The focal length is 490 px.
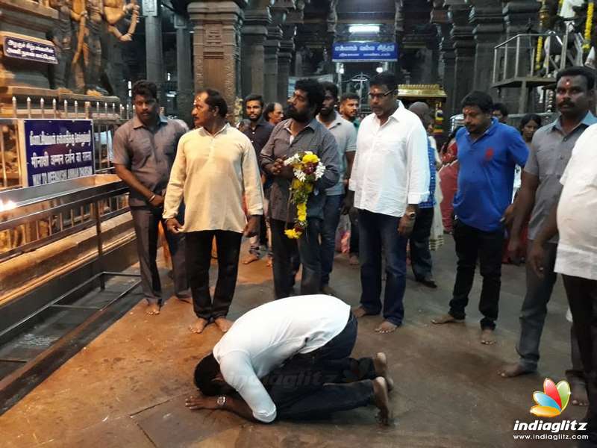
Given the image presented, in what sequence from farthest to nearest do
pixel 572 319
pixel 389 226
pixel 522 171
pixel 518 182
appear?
pixel 518 182, pixel 389 226, pixel 522 171, pixel 572 319

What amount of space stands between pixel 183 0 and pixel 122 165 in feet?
30.7

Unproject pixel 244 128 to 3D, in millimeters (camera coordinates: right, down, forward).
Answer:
(-613, -1078, 5570)

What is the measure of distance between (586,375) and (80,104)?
5768mm

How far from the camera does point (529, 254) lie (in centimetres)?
266

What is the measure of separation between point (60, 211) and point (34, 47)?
258 cm

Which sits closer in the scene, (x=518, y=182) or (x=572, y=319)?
(x=572, y=319)

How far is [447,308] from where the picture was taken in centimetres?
415

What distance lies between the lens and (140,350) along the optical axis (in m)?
3.28

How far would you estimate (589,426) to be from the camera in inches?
84.5

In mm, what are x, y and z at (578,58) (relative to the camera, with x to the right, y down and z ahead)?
(4265, -2516, 7484)

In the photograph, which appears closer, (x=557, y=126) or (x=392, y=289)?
(x=557, y=126)

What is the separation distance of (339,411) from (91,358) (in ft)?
5.55

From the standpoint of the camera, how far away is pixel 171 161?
3.95 m

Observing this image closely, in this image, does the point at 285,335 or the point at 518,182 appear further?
the point at 518,182

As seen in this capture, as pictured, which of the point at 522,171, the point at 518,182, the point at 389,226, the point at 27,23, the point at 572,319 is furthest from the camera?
the point at 518,182

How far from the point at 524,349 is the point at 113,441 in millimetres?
2329

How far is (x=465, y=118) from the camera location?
335 cm

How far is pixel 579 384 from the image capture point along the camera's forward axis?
2711 millimetres

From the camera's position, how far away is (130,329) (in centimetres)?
362

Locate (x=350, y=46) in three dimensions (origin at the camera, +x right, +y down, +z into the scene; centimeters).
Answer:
(250, -853, 2367)

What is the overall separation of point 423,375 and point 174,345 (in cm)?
165

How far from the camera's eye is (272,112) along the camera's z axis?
583cm
